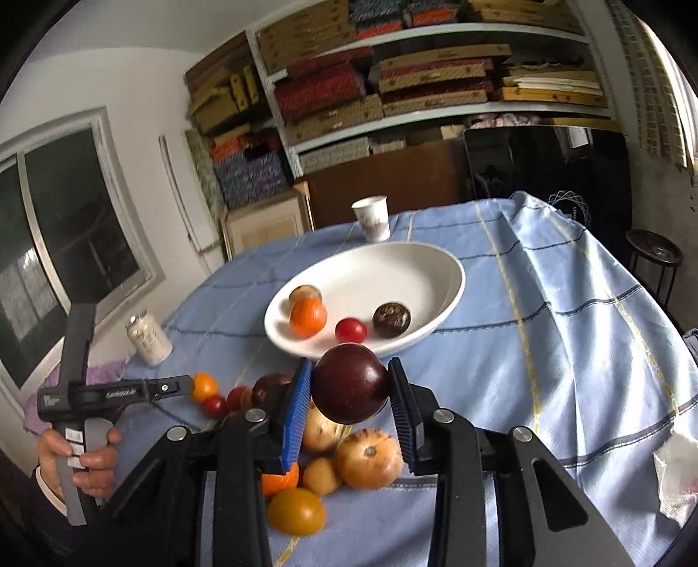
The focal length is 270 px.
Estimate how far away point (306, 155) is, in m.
1.347
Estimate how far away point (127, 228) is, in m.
1.066
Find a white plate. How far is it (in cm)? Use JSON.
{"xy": [422, 276], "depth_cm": 36.5}
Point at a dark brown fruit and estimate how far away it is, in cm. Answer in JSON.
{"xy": [350, 388], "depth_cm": 10.7}
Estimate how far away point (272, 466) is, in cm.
6.2
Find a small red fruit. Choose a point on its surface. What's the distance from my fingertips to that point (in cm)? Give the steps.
Where the fingertips would meet: pixel (353, 371), depth: about 12.9 cm
Small red fruit: pixel (350, 329), depth: about 27.1 cm
Ahead = object depth - fingertip depth = 27.1 - 12.9 = 14.2 cm
Right of the fingertips: about -0.2 cm
Down from the fingertips: about -0.4 cm
Distance = sqrt(ahead^2 + right^2 + down^2) = sqrt(14.2^2 + (-0.2)^2 + (-0.4)^2) = 14.2 cm
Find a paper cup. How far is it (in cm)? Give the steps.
Pixel: (371, 209)
Edges: (358, 221), (388, 217)
Apparent size = sqrt((388 - 358)^2 + (221 - 217)^2) = 30 px
Physical size: about 6.2 cm
Distance from the camera = focal length * physical size / apparent size = 270 * 6.2 / 30 = 55.8 cm
